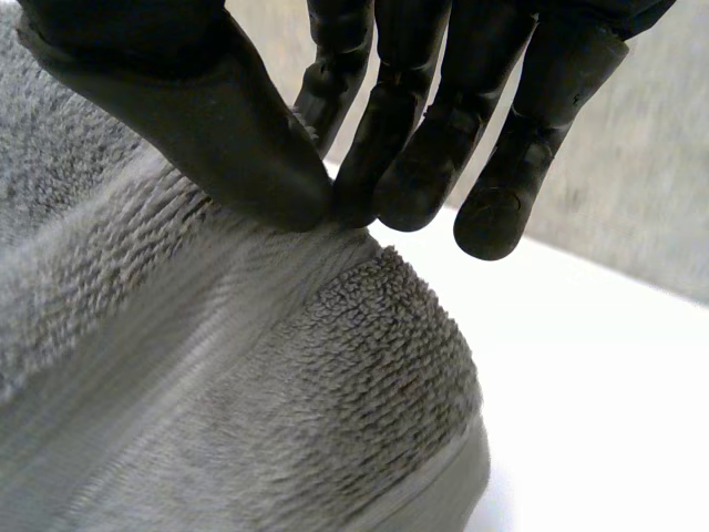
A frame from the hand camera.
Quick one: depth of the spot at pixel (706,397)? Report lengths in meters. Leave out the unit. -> 0.399
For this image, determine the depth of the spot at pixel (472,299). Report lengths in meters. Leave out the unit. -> 0.470
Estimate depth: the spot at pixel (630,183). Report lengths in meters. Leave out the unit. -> 0.515
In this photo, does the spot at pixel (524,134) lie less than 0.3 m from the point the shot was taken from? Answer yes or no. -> Yes
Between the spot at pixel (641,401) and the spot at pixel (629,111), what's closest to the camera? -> spot at pixel (641,401)
